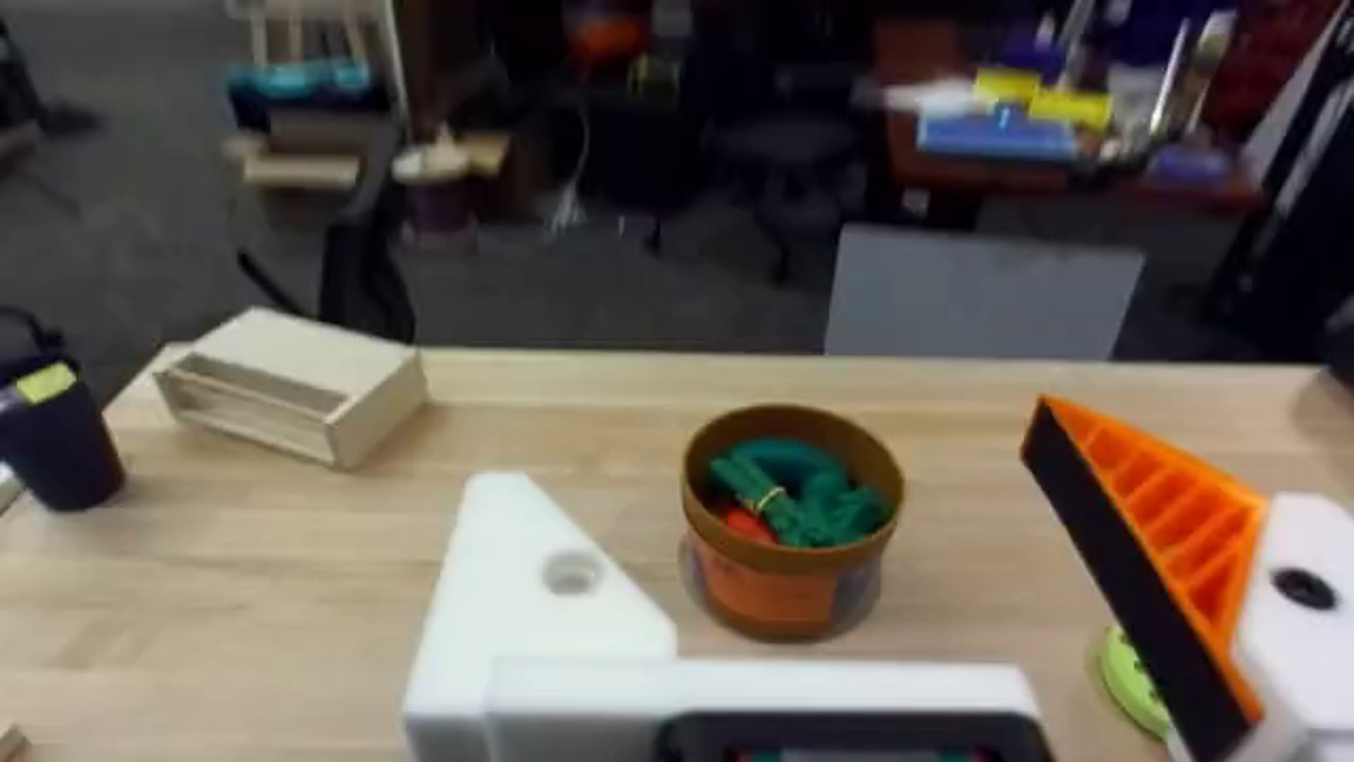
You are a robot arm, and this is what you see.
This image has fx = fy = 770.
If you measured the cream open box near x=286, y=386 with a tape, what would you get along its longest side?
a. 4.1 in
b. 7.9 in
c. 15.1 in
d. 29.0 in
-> b
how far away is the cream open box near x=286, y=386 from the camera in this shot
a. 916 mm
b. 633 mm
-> b
